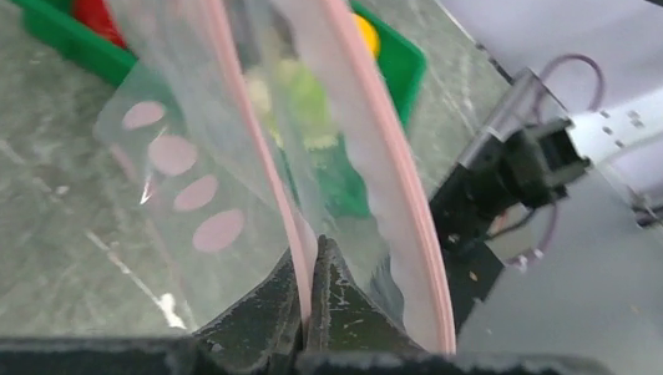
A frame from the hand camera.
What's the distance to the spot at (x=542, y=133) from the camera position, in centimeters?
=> I'd estimate 56.0 centimeters.
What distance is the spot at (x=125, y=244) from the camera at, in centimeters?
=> 45.1 centimeters or so.
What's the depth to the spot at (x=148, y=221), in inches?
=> The spot at (x=148, y=221) sits about 18.4 inches away.
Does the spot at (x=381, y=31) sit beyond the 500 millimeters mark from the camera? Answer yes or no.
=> yes
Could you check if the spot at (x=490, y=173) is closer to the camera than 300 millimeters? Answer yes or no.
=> no
